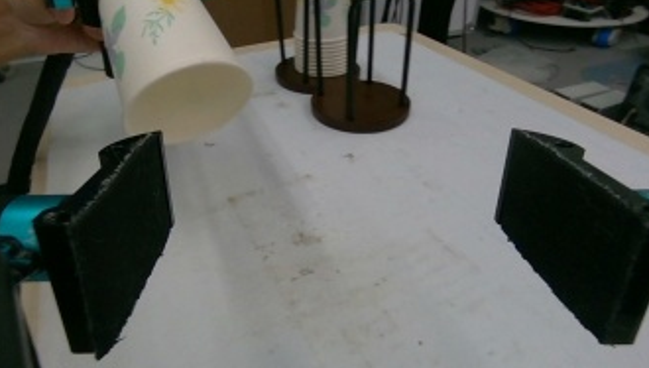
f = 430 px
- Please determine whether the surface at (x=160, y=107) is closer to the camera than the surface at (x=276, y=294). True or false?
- true
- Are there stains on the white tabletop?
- Yes, there are some brownish marks.
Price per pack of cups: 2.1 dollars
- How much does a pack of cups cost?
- 2.1 dollars
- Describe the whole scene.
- A gripper with two black jaws is open over a white, slightly stained tabletop. At the upper left, a hand is near a tilted floral paper cup, and at the back of the table there are dark holders with upright rods, one with a stack of cups. Behind the table is a cluttered room.
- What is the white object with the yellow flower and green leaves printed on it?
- It is a paper cup with a floral design.
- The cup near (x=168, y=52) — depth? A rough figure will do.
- approximately 18 cm
